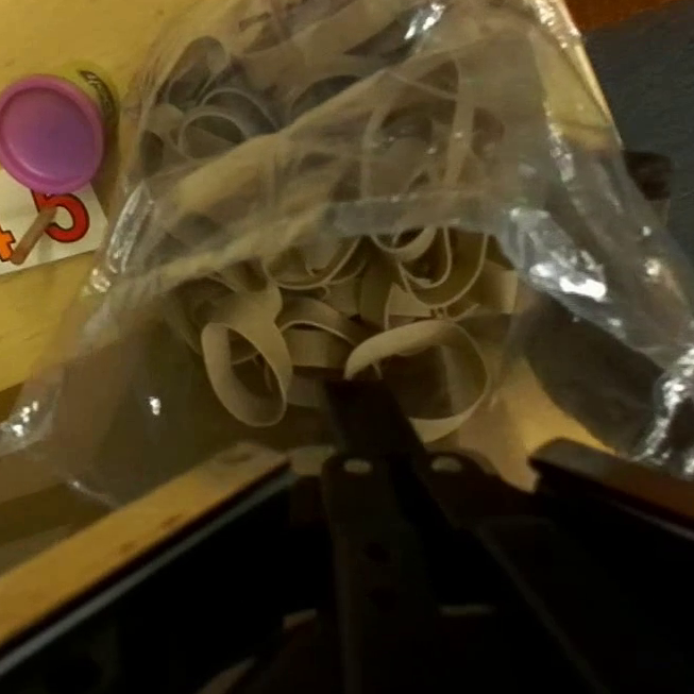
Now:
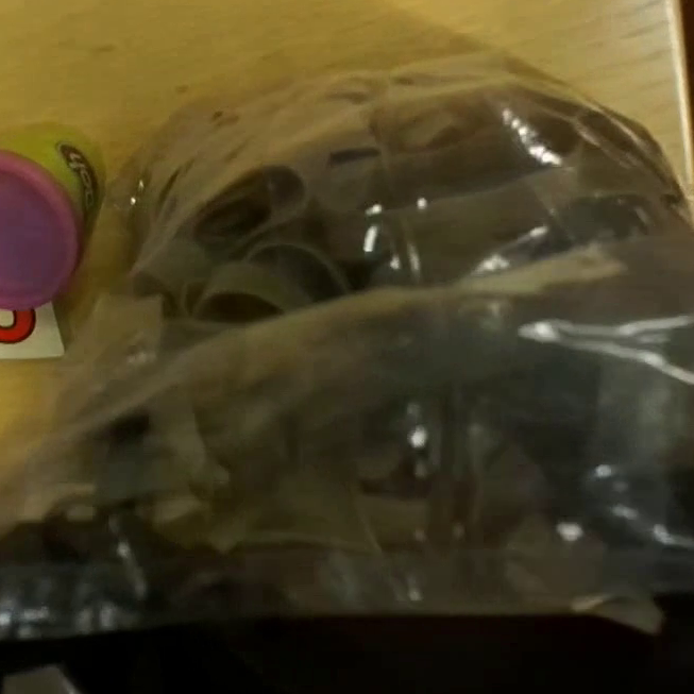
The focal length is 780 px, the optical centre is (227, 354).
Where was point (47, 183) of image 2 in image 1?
[74, 91]
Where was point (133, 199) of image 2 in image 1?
[141, 105]
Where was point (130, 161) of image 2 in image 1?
[133, 76]
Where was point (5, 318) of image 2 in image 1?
[66, 221]
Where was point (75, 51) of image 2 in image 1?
[78, 1]
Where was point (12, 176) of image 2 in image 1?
[48, 91]
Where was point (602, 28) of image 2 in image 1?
out of view
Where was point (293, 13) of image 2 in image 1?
out of view
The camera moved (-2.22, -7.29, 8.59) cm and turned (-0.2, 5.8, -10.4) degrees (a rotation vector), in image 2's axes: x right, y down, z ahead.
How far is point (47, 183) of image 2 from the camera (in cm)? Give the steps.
Same point in image 1: (74, 91)
Lens distortion: small
With the camera's turn undone = (74, 91) rotated by (0.2, -5.8, 10.4) degrees = (42, 51)
Shift in y = 51 - 183 = -132 px
Pixels from centre = 51 - 354 = -303 px
Depth = (focal length × move down - pixels from centre × move ahead) / shift = (780 × (-7.29) - (-303) × 8.59) / (-132) = (-5686.2 - (-2602.77)) / (-132) = -3083.43 / (-132) = 23.4 cm
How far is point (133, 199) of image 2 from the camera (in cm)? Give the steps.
Same point in image 1: (141, 105)
Lens distortion: small
With the camera's turn undone = (141, 105) rotated by (0.2, -5.8, 10.4) degrees = (108, 80)
Shift in y = 80 - 199 = -119 px
Pixels from centre = 80 - 354 = -274 px
Depth = (focal length × move down - pixels from centre × move ahead) / shift = (780 × (-7.29) - (-274) × 8.59) / (-119) = (-5686.2 - (-2353.66)) / (-119) = -3332.54 / (-119) = 28.0 cm
